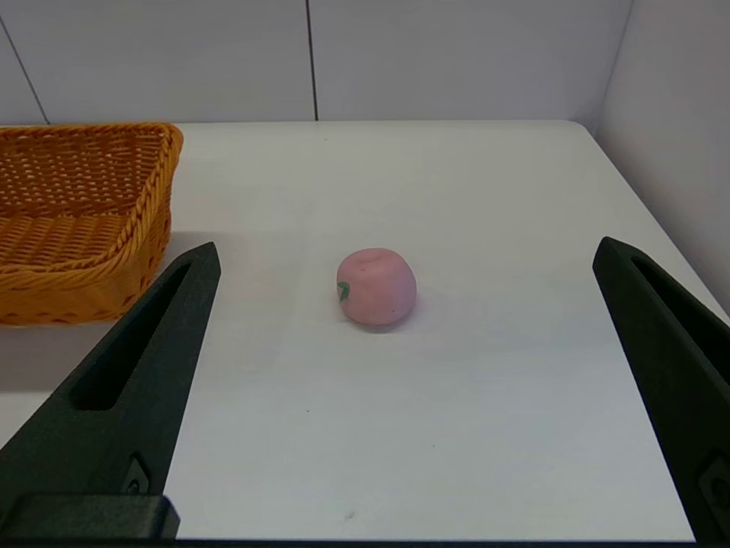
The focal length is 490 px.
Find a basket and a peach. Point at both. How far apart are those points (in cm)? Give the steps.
Basket: pixel (24, 229), depth ≈ 48.5 cm
Peach: pixel (376, 287), depth ≈ 37.0 cm
Gap across the image ≈ 35.0 cm
Depth gap = 48.5 - 37.0 = 11.5 cm
Straight-line distance = √(gap across the image² + depth gap²) = √(35.0² + 11.5²) = 36.8 cm
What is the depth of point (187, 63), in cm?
65.9
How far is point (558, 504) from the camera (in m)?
0.285
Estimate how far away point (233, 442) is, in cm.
32.3
